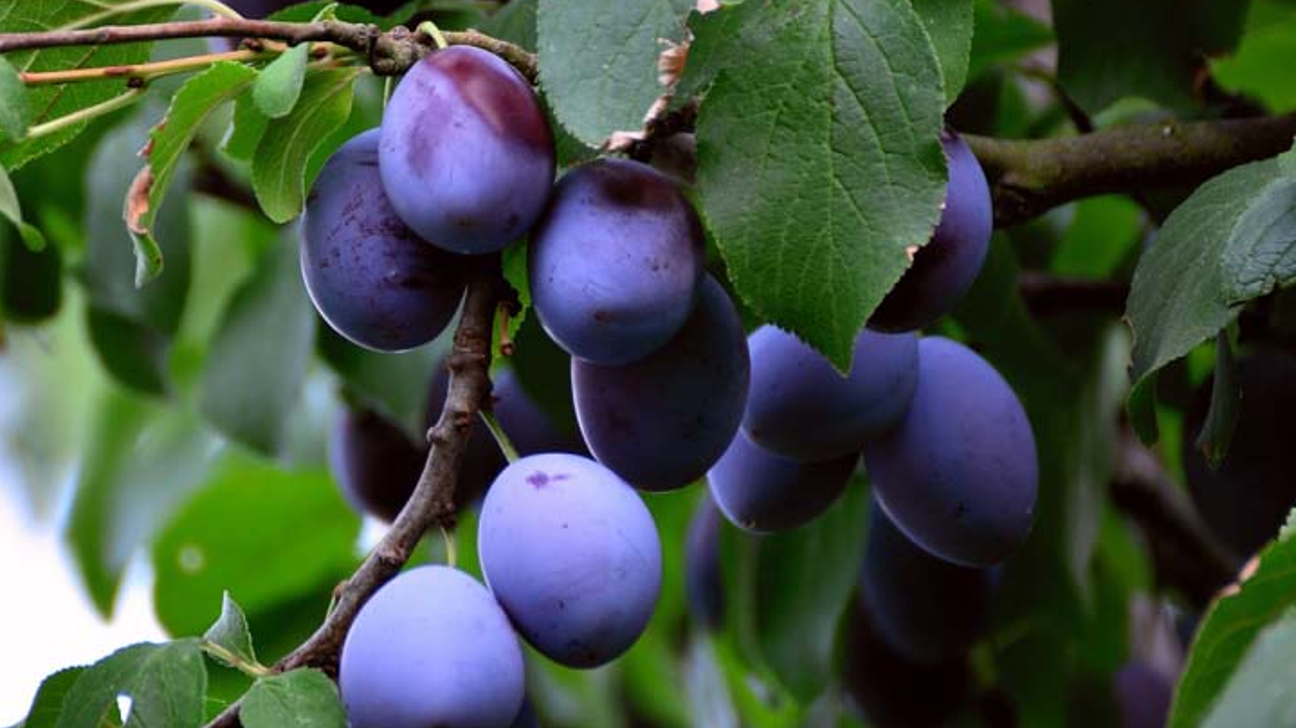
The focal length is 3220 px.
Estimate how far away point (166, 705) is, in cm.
52.1
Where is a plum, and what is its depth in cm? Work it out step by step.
Location: (570, 557)
Opposite edges: (527, 456), (613, 658)
Apparent size = sqrt((613 - 527)^2 + (658 - 456)^2) = 220 px
Physical size ≈ 3.7 cm
Distance from the camera = focal length * physical size / apparent size = 3220 * 3.7 / 220 = 54.2 cm
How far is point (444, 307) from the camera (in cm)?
56.8
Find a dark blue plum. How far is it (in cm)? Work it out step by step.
Location: (959, 460)
Opposite edges: (947, 339), (968, 563)
Apparent size = sqrt((968 - 947)^2 + (563 - 339)^2) = 225 px
Physical size ≈ 4.3 cm
Distance from the camera = focal length * physical size / apparent size = 3220 * 4.3 / 225 = 61.5 cm
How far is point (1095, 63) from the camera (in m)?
0.668
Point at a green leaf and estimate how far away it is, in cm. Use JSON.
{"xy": [819, 145], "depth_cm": 53.5}
